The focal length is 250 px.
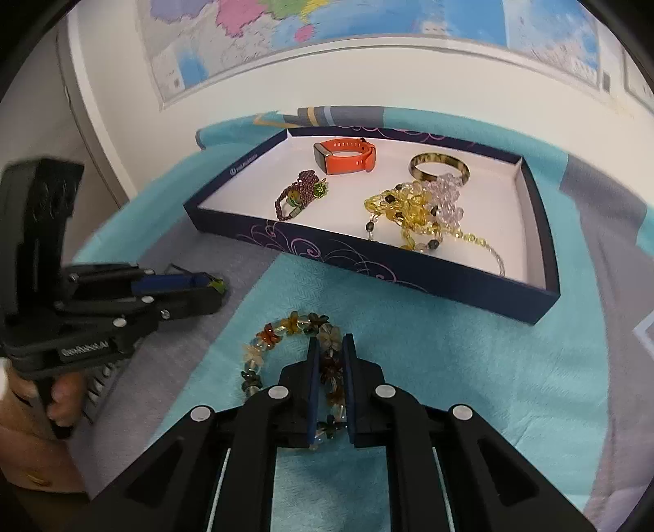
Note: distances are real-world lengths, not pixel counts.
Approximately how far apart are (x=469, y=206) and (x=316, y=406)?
0.191 metres

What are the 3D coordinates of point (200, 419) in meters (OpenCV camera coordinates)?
(-0.040, 0.042, 0.061)

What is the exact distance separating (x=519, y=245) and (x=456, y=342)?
101 millimetres

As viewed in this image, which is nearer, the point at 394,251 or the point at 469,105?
the point at 394,251

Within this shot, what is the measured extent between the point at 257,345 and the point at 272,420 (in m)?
0.070

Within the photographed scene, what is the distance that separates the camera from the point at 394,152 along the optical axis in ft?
0.806

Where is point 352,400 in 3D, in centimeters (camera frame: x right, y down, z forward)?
(0.8, 4.0, 7.8)

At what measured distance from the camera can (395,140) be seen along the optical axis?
242mm

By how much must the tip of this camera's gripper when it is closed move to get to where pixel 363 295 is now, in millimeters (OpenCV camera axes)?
(19, -29, 18)

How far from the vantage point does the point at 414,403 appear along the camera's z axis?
0.233ft

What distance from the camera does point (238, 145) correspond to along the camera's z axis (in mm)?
403

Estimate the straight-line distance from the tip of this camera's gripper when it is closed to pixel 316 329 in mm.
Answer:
15

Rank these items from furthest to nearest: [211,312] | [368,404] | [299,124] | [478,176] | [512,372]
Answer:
[299,124] → [478,176] → [211,312] → [512,372] → [368,404]

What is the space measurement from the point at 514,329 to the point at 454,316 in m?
0.039

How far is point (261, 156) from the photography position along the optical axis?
0.272m

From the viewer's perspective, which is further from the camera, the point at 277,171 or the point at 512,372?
the point at 277,171

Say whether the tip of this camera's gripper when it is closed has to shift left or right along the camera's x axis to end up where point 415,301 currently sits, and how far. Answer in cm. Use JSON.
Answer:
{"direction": "right", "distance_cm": 4.8}

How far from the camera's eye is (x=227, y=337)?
0.468 ft

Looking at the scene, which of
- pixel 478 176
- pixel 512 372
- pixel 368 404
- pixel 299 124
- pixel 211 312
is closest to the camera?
pixel 368 404

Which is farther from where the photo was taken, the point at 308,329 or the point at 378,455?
the point at 308,329

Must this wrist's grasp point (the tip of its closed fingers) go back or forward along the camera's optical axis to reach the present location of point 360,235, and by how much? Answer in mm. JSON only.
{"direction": "forward", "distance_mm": 48}

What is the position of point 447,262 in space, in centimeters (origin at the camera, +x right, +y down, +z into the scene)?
(5.8, -1.0, 11.4)

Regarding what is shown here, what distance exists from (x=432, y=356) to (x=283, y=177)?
8.95 inches

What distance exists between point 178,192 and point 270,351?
12.45 inches

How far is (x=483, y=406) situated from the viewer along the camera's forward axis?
9.3 centimetres

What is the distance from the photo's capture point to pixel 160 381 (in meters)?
0.127

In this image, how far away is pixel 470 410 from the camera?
0.209 ft
